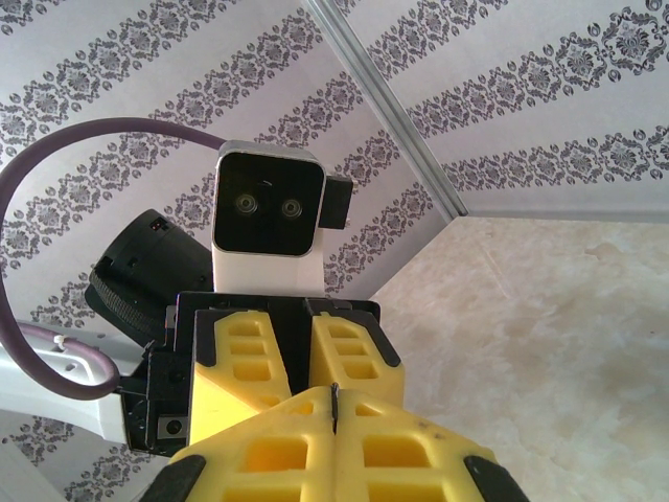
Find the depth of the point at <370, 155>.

About 837 mm from the camera.

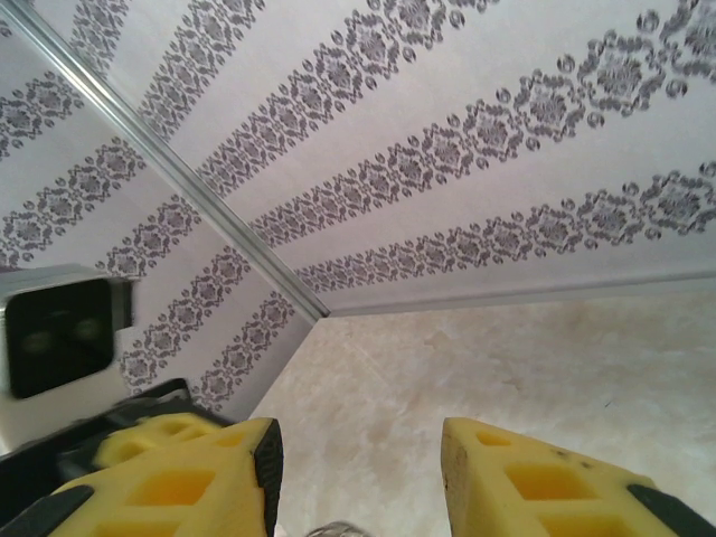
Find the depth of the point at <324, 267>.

About 826 mm from the camera.

